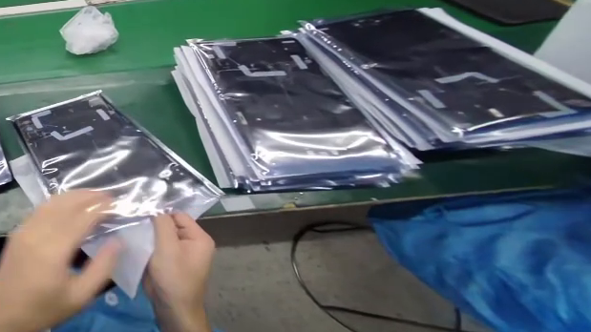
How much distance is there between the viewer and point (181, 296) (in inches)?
13.63

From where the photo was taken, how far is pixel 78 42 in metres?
0.481

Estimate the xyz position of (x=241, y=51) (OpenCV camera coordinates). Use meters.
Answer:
(-0.035, -0.227, 0.556)

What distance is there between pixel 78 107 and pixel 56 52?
0.229 m

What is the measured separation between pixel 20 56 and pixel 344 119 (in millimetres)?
556

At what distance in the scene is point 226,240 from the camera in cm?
123.6

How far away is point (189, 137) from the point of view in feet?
1.801

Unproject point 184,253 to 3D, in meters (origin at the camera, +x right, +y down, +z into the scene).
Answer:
(-0.087, 0.123, 0.368)

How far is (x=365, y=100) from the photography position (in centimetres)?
60.8

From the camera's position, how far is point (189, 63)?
0.506 m

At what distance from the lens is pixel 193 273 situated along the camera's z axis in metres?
0.361

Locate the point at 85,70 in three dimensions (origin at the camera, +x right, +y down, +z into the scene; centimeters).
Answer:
(-30.5, -21.9, 53.4)

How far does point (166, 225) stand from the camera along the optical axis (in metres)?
0.372

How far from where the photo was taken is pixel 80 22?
17.68 inches
